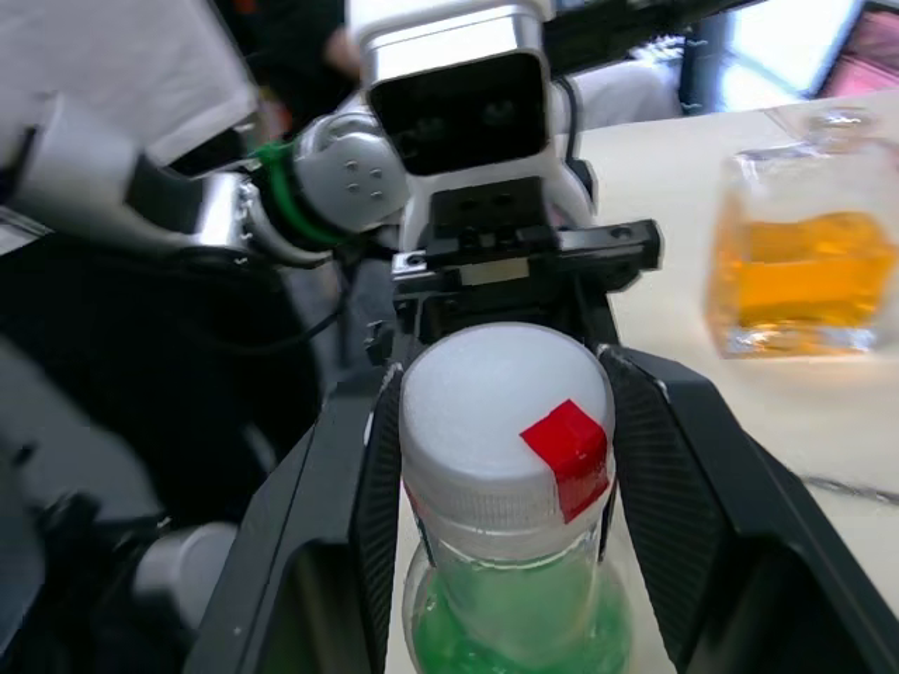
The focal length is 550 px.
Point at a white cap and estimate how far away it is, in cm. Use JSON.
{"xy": [507, 410], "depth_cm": 8.5}
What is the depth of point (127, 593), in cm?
35.8
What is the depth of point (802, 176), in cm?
28.8
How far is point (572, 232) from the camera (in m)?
0.15
